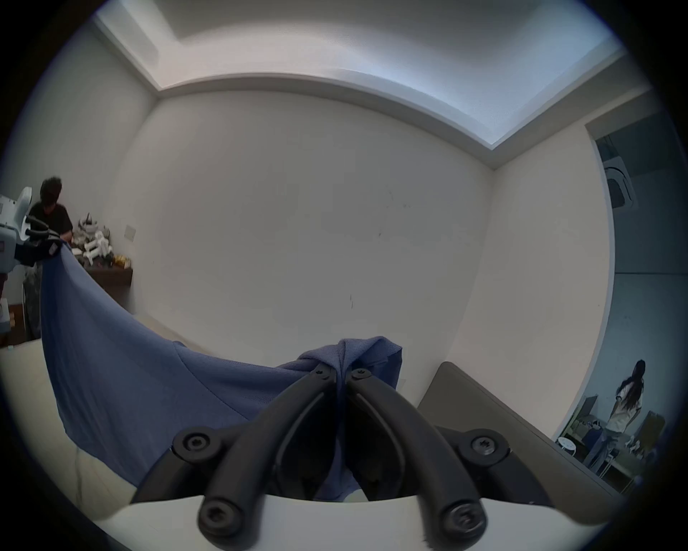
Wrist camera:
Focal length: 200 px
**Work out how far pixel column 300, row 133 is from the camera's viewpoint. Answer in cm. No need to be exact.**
Pixel column 300, row 133 sits about 102 cm away.

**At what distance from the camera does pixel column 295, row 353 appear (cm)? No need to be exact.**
Roughly 104 cm.

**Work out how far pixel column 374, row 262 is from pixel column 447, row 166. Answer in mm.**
It's about 792 mm.

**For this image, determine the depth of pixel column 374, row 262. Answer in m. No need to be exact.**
Estimated at 1.05 m.

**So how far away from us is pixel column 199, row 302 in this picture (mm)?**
Close to 1013 mm.

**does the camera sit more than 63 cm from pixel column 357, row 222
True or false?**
true

